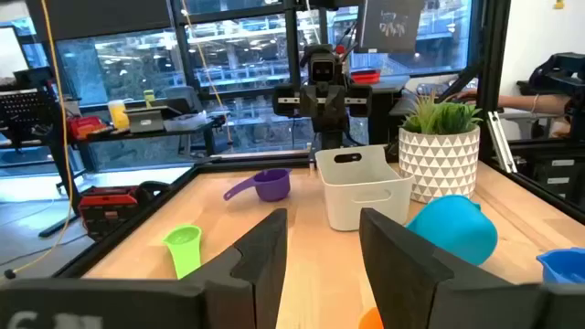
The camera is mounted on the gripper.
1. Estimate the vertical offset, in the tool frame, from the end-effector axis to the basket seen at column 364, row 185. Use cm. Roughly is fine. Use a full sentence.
In the gripper's own frame, the vertical correction needed to align with the basket seen at column 364, row 185 is 11 centimetres down.
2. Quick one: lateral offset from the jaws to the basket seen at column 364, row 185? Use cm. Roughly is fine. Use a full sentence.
Compared with the fingertips, the basket seen at column 364, row 185 sits off to the side by 9 centimetres right.
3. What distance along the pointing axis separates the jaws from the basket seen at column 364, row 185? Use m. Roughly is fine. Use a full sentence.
The forward offset of the basket seen at column 364, row 185 from the gripper's fingertips along the gripper's pointing direction is 0.29 metres.
